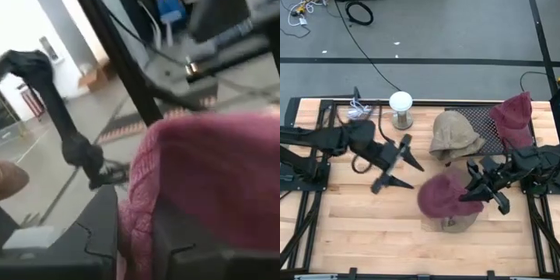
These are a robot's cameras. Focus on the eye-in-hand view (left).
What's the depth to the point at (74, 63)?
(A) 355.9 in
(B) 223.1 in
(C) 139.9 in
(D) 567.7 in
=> B
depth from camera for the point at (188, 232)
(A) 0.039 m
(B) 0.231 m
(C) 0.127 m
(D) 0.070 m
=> D
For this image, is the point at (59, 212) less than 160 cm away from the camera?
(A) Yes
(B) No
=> B
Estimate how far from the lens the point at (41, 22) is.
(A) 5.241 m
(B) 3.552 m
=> A
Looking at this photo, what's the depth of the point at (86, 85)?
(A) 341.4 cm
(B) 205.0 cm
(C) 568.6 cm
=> C
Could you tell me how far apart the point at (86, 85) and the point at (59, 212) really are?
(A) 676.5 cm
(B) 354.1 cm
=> B
